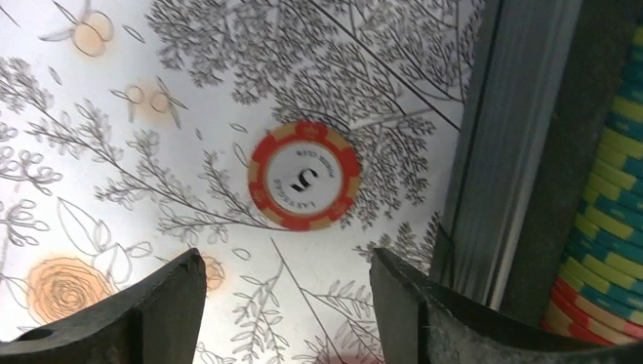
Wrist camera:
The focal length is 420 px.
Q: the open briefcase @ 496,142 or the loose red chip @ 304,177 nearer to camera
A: open briefcase
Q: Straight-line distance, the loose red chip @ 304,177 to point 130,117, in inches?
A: 2.6
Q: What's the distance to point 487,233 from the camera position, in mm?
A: 112
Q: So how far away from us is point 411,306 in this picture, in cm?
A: 9.9
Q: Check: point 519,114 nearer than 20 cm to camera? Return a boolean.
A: True
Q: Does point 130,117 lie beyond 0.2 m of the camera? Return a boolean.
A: False
